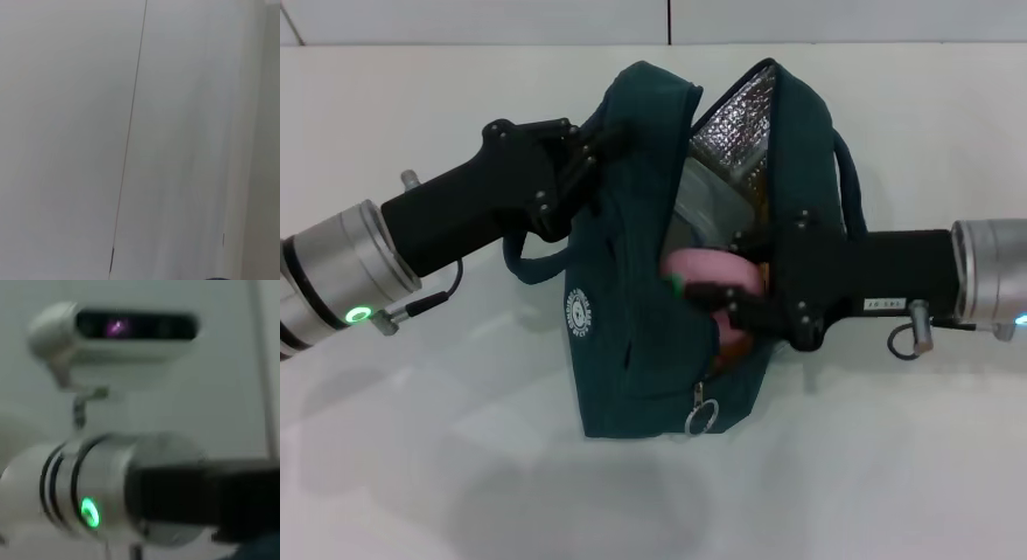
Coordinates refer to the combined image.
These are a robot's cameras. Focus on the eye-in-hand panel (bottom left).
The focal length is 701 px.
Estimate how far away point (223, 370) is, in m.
1.47
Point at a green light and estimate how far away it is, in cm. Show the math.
Pixel: (90, 510)
Edges: (85, 498), (95, 527)
Apparent size = √((95 - 85)² + (527 - 498)²) = 31 px
Real size ≈ 1.6 cm
Distance from the camera = focal length × real size / apparent size = 701 × 1.6 / 31 = 36.2 cm
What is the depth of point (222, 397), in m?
1.48
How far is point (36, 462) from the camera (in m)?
0.41
